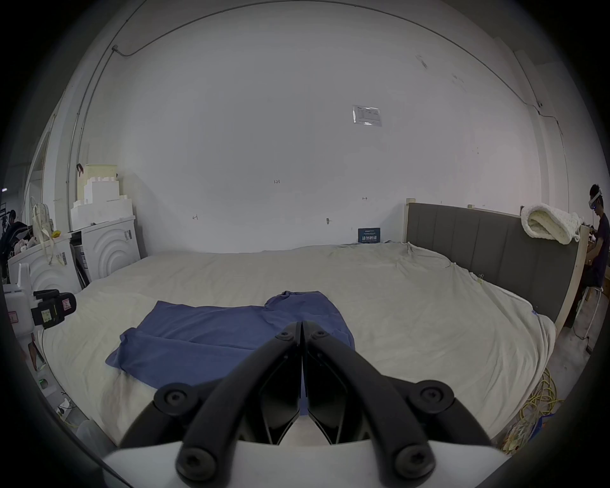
- closest between the point at <182, 148> and the point at <205, 375>: the point at <205, 375>
- distance from the point at <456, 204> to the point at <205, 375>: 78 inches
- the point at <438, 200> to the point at <182, 148> straight line: 84 inches
- range the point at <354, 200> to the point at <207, 160>: 44 inches
- the point at <456, 204> range from camera: 49 inches
- the point at <354, 200> distance to camera: 48 inches
